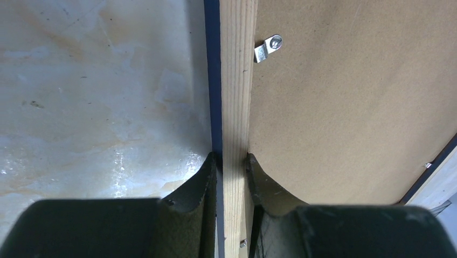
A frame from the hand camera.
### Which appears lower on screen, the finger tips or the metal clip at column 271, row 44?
the finger tips

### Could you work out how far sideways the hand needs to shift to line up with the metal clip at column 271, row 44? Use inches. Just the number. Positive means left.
-0.8

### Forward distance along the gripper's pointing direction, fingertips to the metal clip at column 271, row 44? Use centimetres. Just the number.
2.6

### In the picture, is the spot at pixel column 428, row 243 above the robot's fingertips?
no

